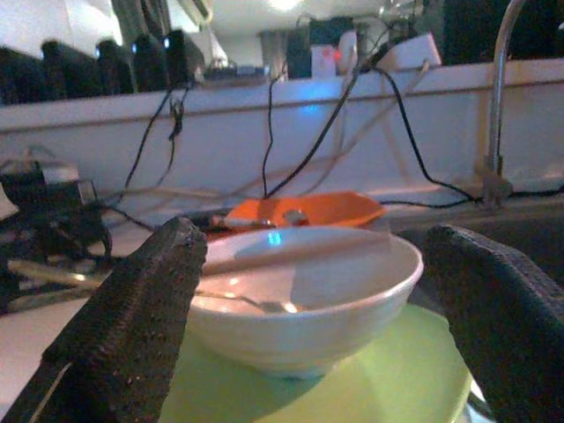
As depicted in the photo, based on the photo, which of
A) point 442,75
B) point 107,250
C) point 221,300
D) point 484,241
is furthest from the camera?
point 442,75

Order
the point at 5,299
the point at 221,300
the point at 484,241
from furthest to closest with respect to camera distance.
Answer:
the point at 5,299 → the point at 221,300 → the point at 484,241

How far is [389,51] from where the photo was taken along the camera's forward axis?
21.99 inches

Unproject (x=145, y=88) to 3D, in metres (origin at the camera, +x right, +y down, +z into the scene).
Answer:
(-0.244, -0.221, 0.620)

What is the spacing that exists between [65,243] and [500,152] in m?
0.70

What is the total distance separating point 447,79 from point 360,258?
441 mm

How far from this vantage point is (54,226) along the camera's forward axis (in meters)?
0.48

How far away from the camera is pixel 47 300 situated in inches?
14.91

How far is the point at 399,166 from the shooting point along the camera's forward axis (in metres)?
0.62

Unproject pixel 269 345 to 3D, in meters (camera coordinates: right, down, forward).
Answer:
(-0.008, 0.062, 0.169)

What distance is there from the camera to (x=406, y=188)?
0.63 m

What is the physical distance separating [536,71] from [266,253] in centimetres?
55.5

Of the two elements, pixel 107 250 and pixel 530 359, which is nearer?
pixel 530 359

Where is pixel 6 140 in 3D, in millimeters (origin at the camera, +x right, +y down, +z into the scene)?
(-473, -127, 600)

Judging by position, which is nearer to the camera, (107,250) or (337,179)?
(107,250)

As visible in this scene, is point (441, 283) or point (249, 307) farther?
point (249, 307)

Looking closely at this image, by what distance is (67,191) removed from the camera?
539 millimetres

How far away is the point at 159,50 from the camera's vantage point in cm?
61.3

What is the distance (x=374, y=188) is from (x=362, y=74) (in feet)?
0.62

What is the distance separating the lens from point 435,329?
0.23 meters

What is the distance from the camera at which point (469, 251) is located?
0.269 ft

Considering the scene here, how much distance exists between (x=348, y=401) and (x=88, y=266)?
39.2 cm

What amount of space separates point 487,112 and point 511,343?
63.6 cm
